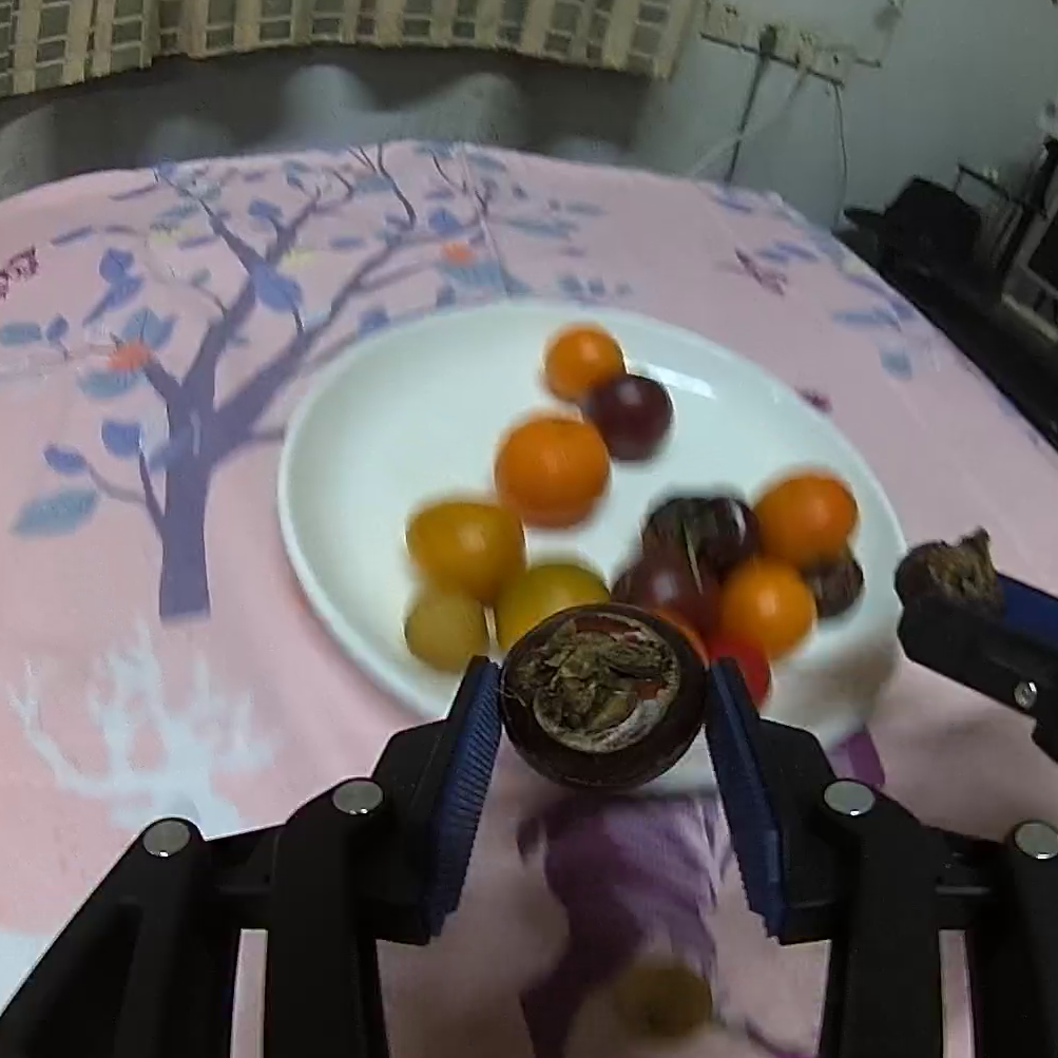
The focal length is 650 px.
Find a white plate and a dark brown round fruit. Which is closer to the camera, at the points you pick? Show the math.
White plate: pixel (389, 414), depth ≈ 27.1 cm
Dark brown round fruit: pixel (600, 730), depth ≈ 10.6 cm
Compare the depths: 10.6 < 27.1
Closer to the camera: dark brown round fruit
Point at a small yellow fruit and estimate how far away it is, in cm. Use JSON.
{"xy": [664, 1001], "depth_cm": 14.7}
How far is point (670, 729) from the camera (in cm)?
10.8
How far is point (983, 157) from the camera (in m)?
1.169
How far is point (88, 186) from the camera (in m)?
0.396
